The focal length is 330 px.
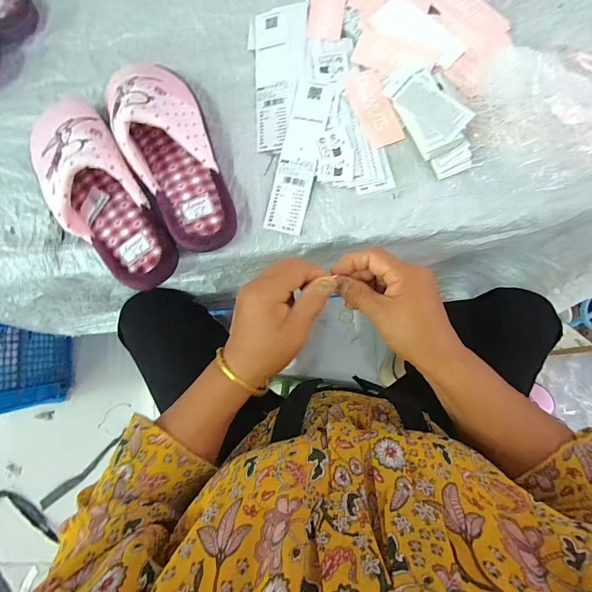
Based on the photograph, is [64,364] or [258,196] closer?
[258,196]

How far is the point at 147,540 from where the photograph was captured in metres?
0.225

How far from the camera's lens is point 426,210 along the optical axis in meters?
0.380

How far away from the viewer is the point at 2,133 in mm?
419

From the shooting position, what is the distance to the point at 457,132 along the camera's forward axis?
1.136ft

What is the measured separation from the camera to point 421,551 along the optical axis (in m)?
0.186

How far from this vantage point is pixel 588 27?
0.384 meters

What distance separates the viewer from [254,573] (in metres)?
0.183

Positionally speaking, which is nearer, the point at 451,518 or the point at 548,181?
the point at 451,518

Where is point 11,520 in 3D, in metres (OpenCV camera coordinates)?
(-0.723, 0.569, 0.837)

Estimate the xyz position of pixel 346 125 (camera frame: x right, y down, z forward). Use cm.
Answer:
(5.9, -20.0, 38.7)

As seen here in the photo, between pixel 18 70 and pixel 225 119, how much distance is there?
0.278m

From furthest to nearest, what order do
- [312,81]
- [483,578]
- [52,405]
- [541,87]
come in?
[52,405], [312,81], [541,87], [483,578]

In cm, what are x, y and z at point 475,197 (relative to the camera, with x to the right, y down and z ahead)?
(20.5, -11.2, 37.6)

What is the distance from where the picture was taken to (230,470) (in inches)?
10.67

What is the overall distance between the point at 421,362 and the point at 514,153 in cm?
26.2

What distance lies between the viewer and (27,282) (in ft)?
1.330

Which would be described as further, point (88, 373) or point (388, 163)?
point (88, 373)

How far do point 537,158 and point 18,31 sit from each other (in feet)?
2.137

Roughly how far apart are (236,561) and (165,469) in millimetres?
124

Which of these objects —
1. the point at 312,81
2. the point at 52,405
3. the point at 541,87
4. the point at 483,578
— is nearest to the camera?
the point at 483,578

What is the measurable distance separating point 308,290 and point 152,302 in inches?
13.42

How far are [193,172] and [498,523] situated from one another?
408mm
